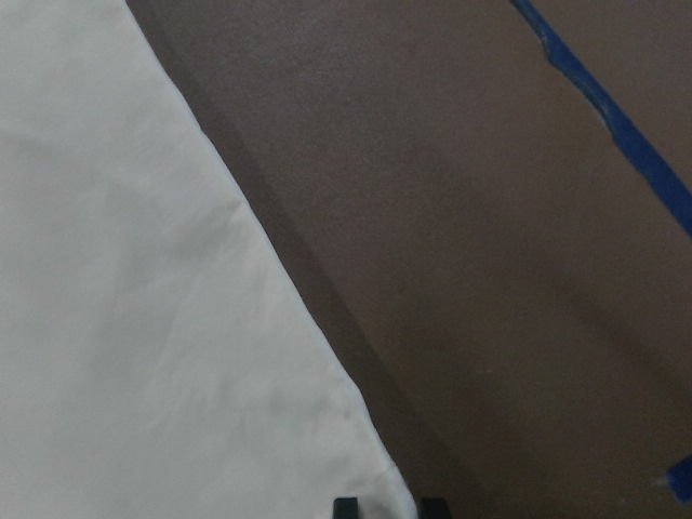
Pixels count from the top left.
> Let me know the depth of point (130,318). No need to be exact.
18 centimeters
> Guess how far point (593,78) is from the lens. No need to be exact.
19 centimeters
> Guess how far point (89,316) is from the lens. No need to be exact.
18 centimeters
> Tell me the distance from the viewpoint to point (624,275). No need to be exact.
17 centimeters
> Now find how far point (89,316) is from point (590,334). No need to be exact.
17 centimeters
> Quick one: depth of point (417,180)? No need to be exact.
18 centimeters
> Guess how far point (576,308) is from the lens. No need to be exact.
17 centimeters
